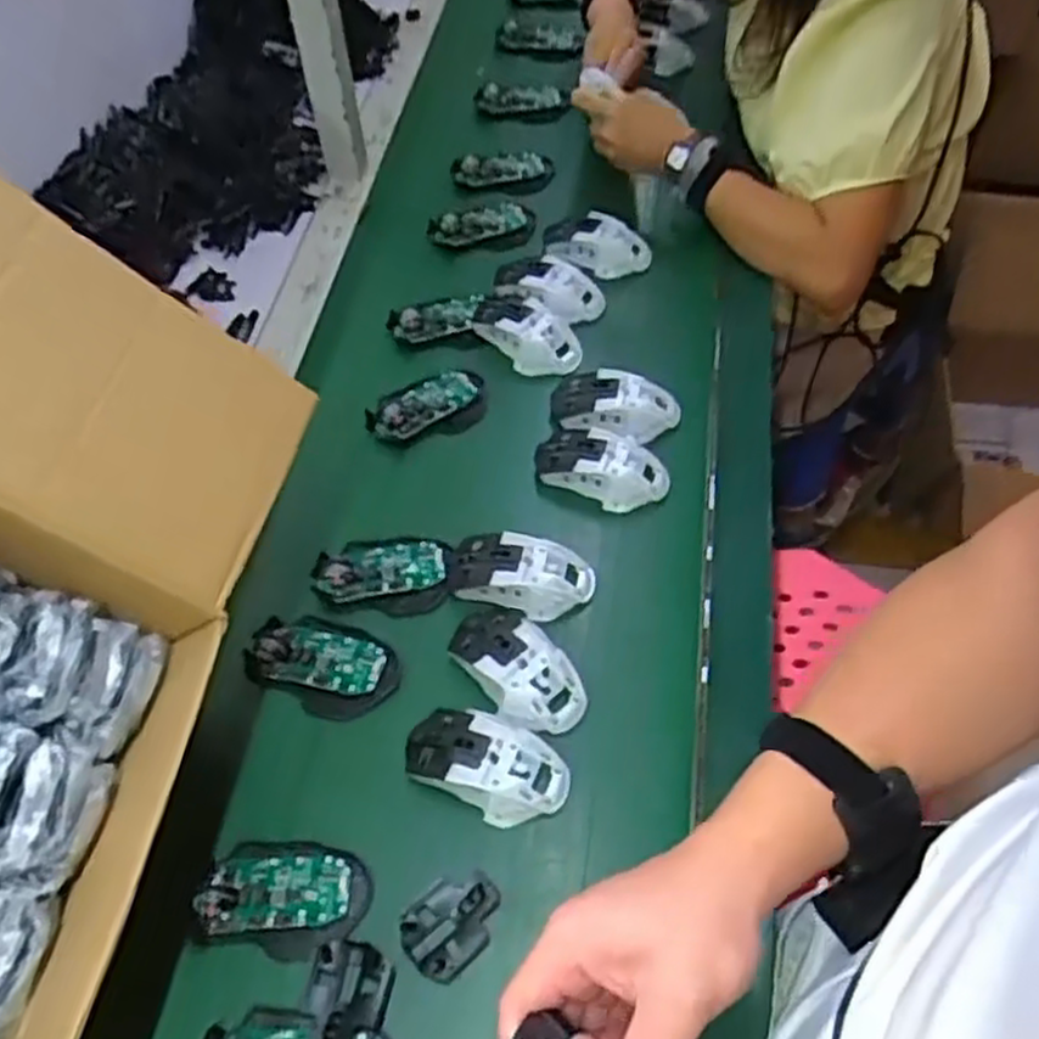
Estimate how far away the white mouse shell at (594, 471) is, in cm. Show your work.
Opposite edges: (539, 444), (666, 496)
Real size ≈ 11.9 cm
Size in pixels = √((666 − 539)² + (496 − 444)²) = 137 px
Focal length ≈ 930 px
Depth = focal length × real size / size in pixels = 930 × 11.9 / 137 = 80.8 cm
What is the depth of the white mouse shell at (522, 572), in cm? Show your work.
Opposite edges: (452, 554), (593, 596)
Real size ≈ 11.7 cm
Size in pixels = √((593 − 452)² + (596 − 554)²) = 147 px
Depth = focal length × real size / size in pixels = 930 × 11.7 / 147 = 74.0 cm
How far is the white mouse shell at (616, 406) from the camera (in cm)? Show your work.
Opposite edges: (553, 391), (681, 419)
Real size ≈ 12.0 cm
Size in pixels = √((681 − 553)² + (419 − 391)²) = 131 px
Depth = focal length × real size / size in pixels = 930 × 12.0 / 131 = 85.2 cm
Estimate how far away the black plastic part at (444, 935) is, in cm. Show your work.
Opposite edges: (493, 882), (411, 963)
Real size ≈ 7.5 cm
Size in pixels = √((493 − 411)² + (963 − 882)²) = 115 px
Depth = focal length × real size / size in pixels = 930 × 7.5 / 115 = 60.7 cm
